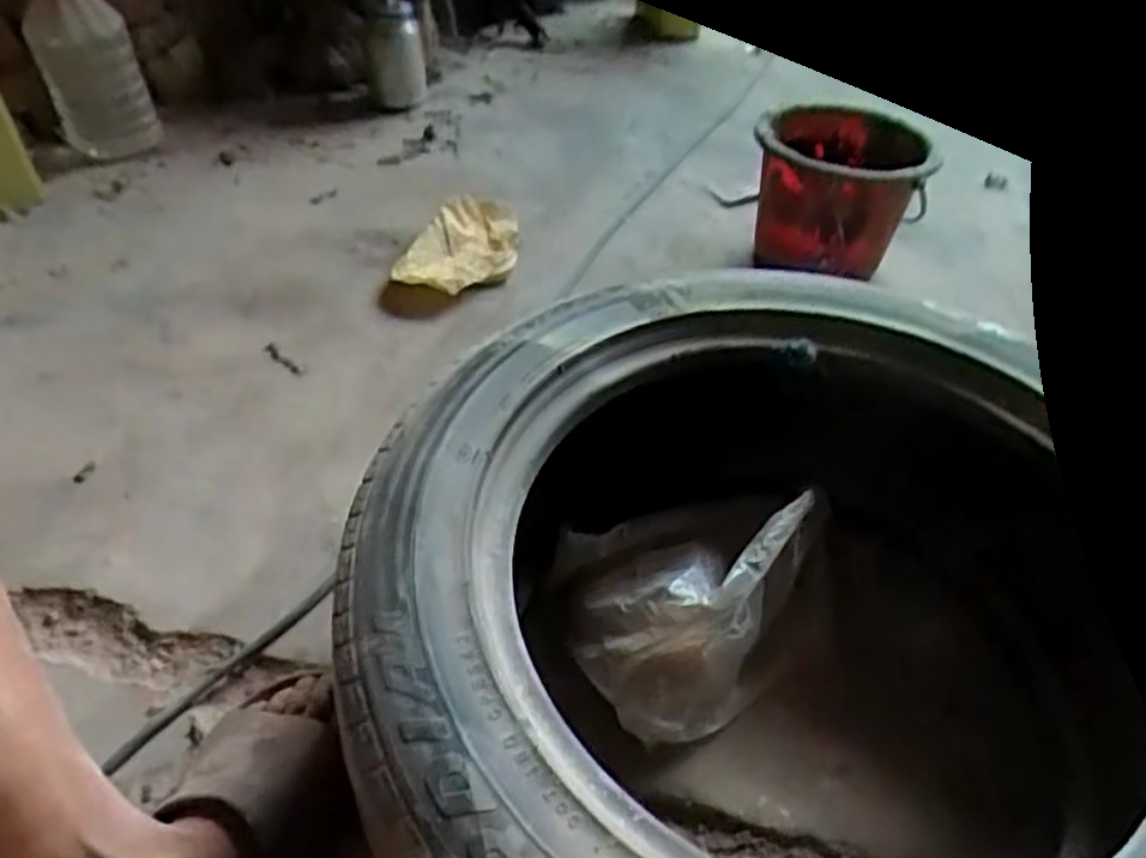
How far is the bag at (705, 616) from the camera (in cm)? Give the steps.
Edges: (548, 588), (828, 588)
True size ≈ 21.5 cm
Size in pixels = 828 - 548 = 280 px
Focal length ≈ 830 px
Depth = focal length × true size / size in pixels = 830 × 21.5 / 280 = 63.7 cm
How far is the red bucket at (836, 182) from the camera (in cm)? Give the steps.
Edges: (761, 165), (942, 165)
True size ≈ 22.4 cm
Size in pixels = 942 - 761 = 181 px
Depth = focal length × true size / size in pixels = 830 × 22.4 / 181 = 102.7 cm
